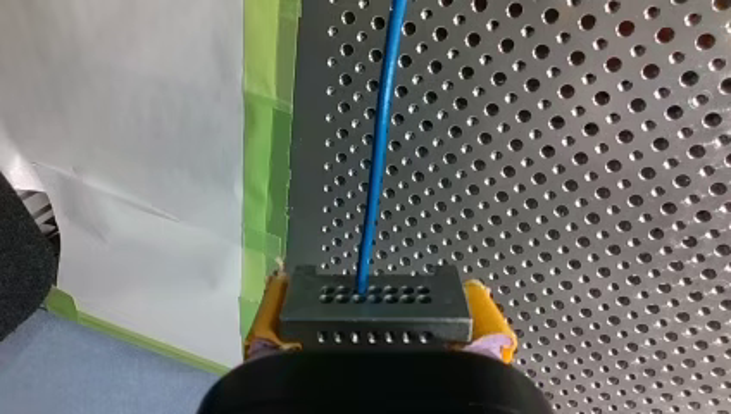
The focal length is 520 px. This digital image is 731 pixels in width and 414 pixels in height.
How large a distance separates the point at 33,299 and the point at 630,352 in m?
0.63

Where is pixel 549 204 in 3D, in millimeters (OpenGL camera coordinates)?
(124, 12, -354)

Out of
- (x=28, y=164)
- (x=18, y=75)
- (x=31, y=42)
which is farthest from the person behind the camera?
(x=28, y=164)

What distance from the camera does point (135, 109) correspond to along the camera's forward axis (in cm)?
44.8

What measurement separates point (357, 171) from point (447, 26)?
0.408 feet

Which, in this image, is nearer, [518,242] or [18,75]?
[518,242]

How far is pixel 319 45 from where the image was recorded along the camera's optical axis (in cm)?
34.8

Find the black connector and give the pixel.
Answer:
(374, 304)

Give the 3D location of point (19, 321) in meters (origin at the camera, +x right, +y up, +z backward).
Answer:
(-0.402, -0.116, -0.600)

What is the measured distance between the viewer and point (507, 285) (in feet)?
1.32

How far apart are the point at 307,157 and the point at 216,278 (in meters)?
0.19

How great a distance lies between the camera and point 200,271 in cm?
52.6

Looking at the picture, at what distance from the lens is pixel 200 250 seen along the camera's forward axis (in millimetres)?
509

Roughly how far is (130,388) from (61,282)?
0.574 feet

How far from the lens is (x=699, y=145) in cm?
30.5

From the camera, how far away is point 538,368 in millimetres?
437

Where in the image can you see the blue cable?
(380, 147)

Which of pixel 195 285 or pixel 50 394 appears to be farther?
pixel 50 394

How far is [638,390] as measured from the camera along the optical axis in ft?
1.37
